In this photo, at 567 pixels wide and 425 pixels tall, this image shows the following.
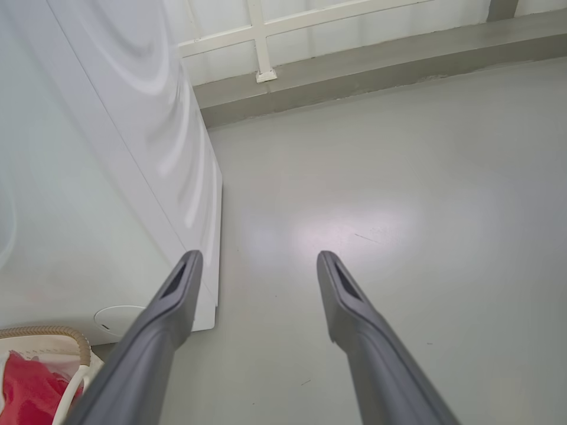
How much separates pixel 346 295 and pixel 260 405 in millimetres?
370

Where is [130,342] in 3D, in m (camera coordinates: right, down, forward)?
(-0.035, 0.030, 0.062)

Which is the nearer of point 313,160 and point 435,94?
point 313,160

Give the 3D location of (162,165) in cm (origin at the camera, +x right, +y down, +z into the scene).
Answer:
(-14.4, -5.6, 33.1)

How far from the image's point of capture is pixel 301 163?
2.382ft

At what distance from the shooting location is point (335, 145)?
759 millimetres

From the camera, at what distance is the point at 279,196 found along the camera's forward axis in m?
0.653

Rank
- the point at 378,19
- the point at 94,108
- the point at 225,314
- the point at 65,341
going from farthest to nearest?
the point at 378,19, the point at 225,314, the point at 65,341, the point at 94,108

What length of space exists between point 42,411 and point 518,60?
1.349 m

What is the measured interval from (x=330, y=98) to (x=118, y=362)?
0.976m

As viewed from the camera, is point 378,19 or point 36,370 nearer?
point 36,370

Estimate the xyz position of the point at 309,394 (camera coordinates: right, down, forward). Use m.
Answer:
(0.032, 0.233, 0.378)

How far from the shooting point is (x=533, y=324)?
1.336 feet

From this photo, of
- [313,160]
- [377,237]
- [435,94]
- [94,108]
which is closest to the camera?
[94,108]

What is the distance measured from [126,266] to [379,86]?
2.971 feet

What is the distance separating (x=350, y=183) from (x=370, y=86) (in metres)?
0.447

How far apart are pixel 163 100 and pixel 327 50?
852mm

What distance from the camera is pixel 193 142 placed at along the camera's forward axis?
48.9 centimetres

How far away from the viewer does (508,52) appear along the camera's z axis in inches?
36.09

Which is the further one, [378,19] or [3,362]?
[378,19]

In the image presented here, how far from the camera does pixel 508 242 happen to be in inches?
19.66

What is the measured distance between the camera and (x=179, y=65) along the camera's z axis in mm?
484

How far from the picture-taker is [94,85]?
21.4 cm
